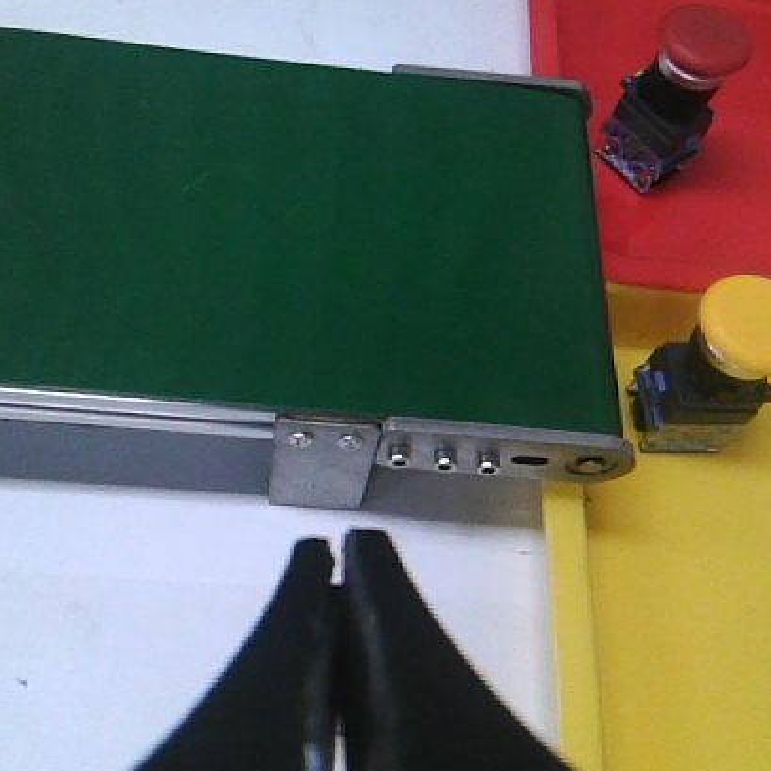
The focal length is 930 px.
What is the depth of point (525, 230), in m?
0.330
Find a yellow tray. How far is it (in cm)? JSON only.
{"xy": [756, 677], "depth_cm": 32.5}
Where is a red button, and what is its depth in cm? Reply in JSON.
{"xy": [707, 38], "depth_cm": 37.7}
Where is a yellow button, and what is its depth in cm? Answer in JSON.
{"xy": [756, 326], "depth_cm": 30.8}
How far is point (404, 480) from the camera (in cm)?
35.3
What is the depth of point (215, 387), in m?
0.287
